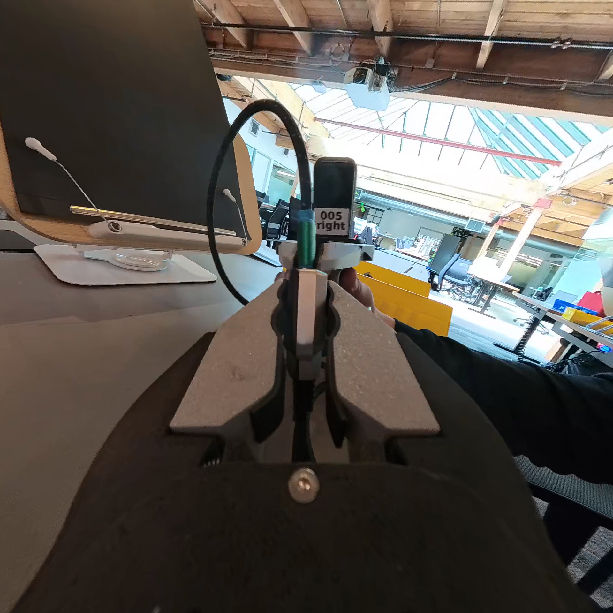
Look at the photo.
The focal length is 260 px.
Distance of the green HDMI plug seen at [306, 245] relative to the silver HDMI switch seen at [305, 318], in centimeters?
4.7
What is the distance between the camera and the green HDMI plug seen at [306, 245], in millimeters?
139
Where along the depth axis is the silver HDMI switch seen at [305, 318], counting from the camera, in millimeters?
111
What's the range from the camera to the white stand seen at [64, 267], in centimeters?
34.9
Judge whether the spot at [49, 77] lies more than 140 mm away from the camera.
yes
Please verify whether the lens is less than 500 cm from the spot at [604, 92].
yes
